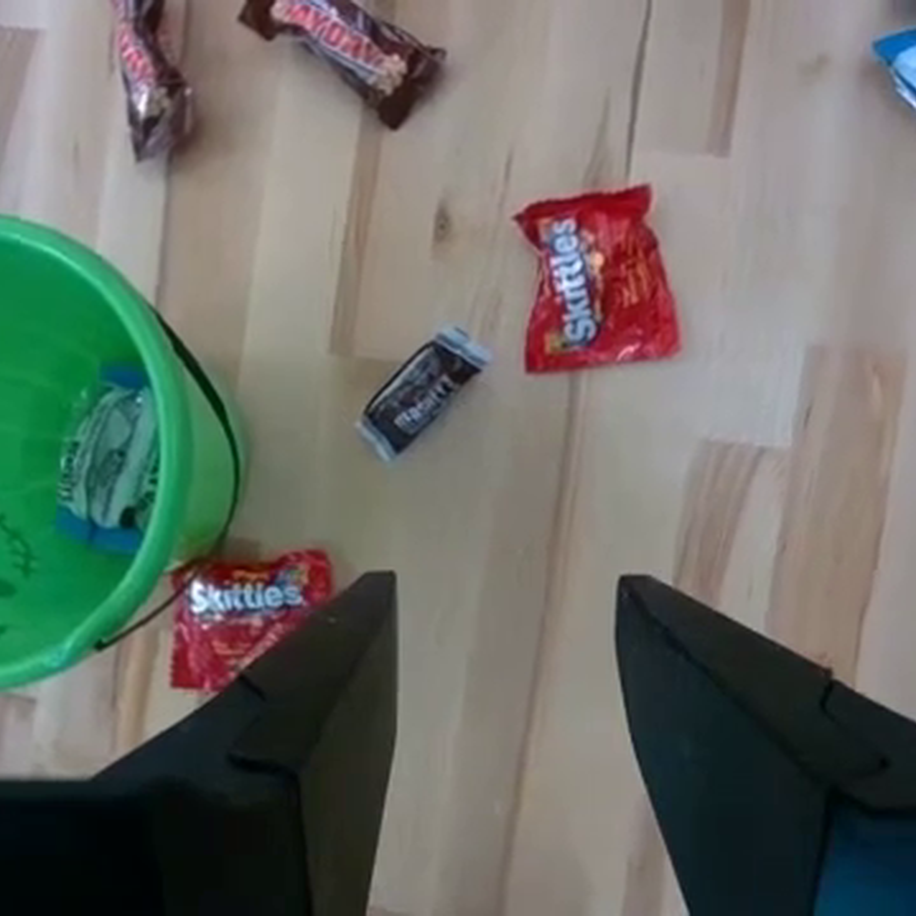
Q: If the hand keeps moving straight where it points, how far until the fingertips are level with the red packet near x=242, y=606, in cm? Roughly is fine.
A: 25
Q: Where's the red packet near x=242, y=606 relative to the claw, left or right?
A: left
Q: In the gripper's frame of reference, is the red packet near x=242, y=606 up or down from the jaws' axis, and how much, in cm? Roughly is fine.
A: down by 14
